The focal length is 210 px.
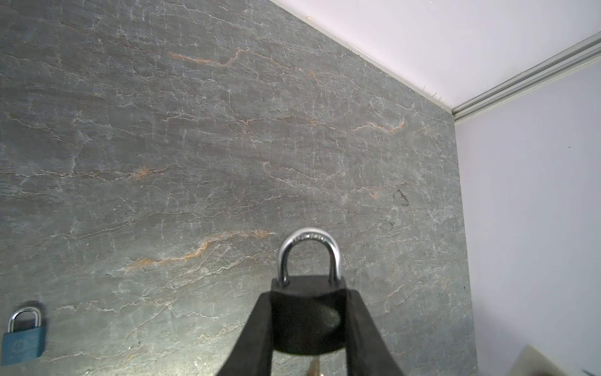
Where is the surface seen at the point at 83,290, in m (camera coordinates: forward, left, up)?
(0.218, 0.229, -0.102)

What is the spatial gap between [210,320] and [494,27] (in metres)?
0.721

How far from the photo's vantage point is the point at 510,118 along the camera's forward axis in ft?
1.781

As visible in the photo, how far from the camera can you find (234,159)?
1.031ft

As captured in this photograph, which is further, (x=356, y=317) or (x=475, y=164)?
(x=475, y=164)

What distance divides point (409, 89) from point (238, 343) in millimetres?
642

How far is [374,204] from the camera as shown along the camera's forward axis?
41.9 centimetres

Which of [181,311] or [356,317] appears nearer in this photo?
[356,317]

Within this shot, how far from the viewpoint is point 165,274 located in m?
0.250

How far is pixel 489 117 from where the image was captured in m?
0.581

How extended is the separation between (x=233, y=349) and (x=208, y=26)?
41.8 centimetres

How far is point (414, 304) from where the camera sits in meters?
0.413

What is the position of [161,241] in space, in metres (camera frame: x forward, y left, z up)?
(0.255, 0.173, -0.063)

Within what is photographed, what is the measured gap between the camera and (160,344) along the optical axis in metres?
0.236

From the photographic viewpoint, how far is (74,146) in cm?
23.7

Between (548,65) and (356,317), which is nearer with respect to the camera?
(356,317)

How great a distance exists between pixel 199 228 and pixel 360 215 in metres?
0.272
